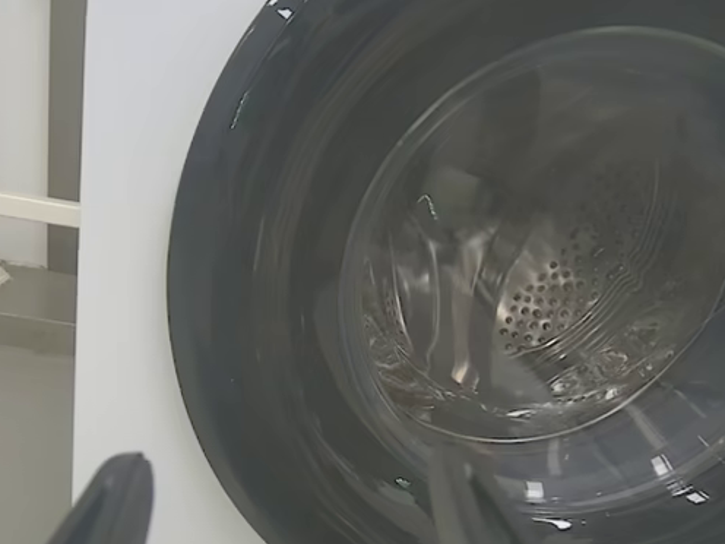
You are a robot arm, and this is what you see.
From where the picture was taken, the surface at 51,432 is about 93 centimeters away.
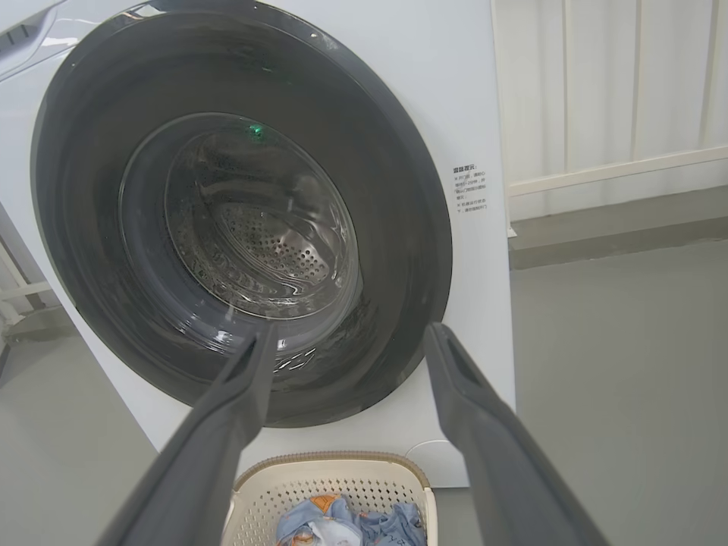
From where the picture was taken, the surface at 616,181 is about 123 centimeters away.
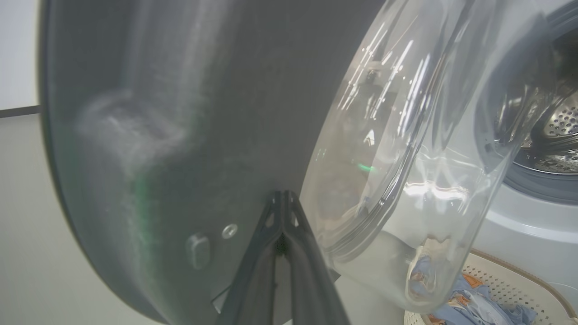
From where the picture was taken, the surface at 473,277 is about 48 centimeters away.
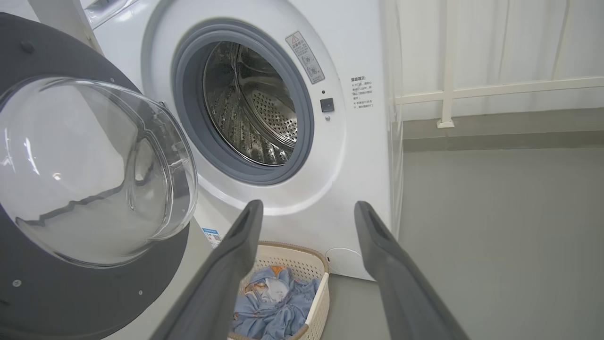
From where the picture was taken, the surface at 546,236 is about 55 centimeters away.
